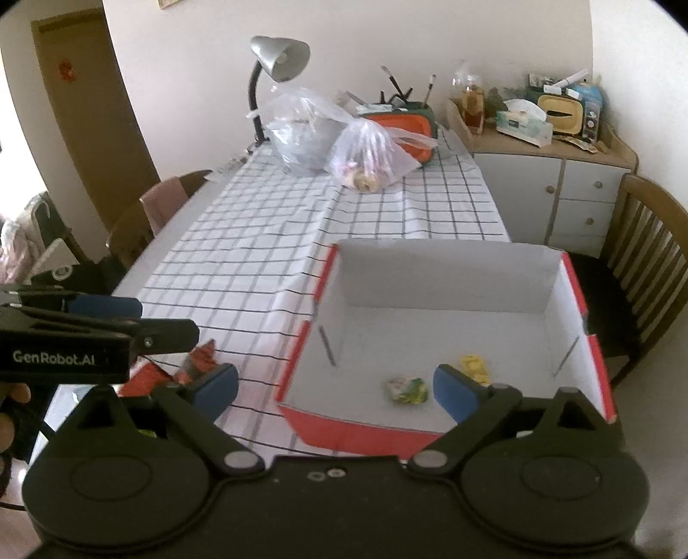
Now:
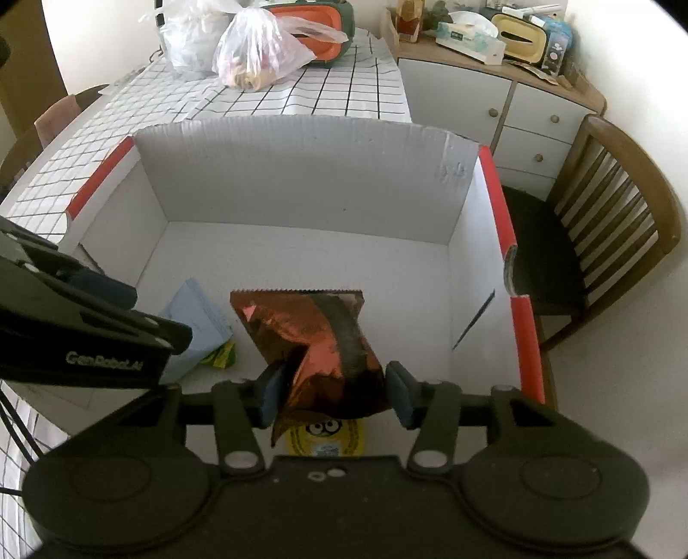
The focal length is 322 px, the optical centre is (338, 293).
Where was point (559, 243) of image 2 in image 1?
[614, 294]
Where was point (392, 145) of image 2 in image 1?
[514, 257]
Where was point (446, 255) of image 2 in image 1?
[542, 320]
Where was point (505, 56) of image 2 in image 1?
[553, 134]
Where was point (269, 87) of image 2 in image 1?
[383, 189]
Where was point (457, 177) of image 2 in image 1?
[548, 272]
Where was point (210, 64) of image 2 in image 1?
[321, 163]
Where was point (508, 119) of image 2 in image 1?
[562, 193]
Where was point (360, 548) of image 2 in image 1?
on the gripper
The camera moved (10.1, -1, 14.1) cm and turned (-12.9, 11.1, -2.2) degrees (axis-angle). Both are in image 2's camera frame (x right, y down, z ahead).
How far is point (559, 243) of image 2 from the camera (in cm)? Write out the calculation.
Match in image 1: (614, 294)
Lens distortion: too large to triangulate
Depth ≈ 70.0 cm
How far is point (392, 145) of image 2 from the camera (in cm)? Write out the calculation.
Match in image 1: (514, 257)
Lens distortion: too large to triangulate
Depth ≈ 19.8 cm
